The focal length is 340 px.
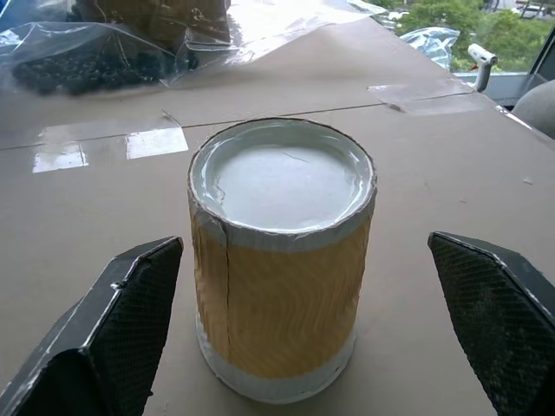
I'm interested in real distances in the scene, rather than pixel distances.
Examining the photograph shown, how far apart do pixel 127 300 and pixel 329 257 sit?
0.164 ft

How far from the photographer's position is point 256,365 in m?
0.11

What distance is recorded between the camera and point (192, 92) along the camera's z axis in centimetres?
30.1

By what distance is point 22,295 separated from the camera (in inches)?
6.04

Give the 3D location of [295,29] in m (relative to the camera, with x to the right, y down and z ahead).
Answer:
(0.021, -0.168, 0.319)

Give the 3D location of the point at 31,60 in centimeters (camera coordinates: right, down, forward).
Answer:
(-18.5, -11.4, 25.8)

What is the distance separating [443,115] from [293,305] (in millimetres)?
249

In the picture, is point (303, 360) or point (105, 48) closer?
point (303, 360)

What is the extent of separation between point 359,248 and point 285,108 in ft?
0.68

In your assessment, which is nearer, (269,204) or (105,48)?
(269,204)

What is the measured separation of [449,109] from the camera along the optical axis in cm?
28.6

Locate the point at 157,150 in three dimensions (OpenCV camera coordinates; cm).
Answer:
(-8.1, -4.1, 23.9)

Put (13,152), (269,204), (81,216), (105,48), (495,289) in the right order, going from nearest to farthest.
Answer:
(495,289), (269,204), (81,216), (13,152), (105,48)

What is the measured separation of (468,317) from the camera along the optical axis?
0.266ft

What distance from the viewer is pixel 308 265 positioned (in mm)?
90

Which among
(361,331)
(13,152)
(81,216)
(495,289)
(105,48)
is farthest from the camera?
(105,48)

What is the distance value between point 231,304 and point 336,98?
0.796 ft

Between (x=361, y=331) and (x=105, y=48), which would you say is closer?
(x=361, y=331)

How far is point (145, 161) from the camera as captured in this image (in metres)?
0.23

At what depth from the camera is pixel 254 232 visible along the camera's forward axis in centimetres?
8.3

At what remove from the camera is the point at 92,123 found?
0.26 meters

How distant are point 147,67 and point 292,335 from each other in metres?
0.28

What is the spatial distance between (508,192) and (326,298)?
0.562ft
